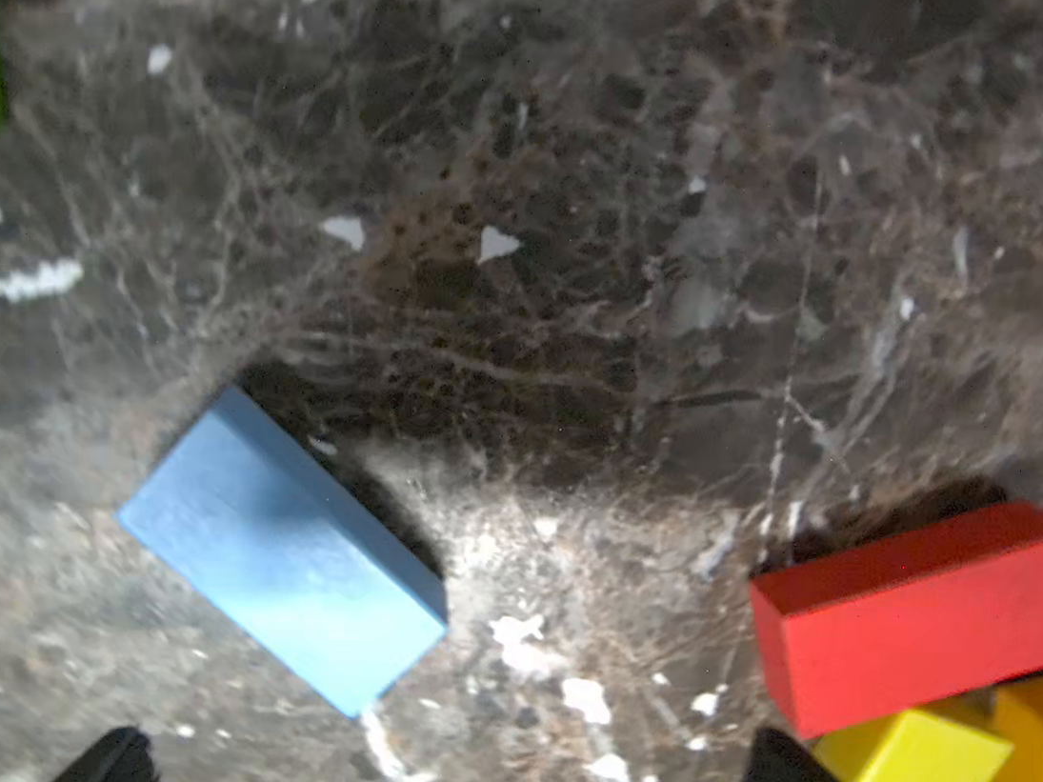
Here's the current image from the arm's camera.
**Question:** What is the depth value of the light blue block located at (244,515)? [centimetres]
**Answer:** 11.7 centimetres

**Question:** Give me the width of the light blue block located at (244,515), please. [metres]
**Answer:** 0.031 metres

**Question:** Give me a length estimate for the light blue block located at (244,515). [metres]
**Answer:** 0.059 metres

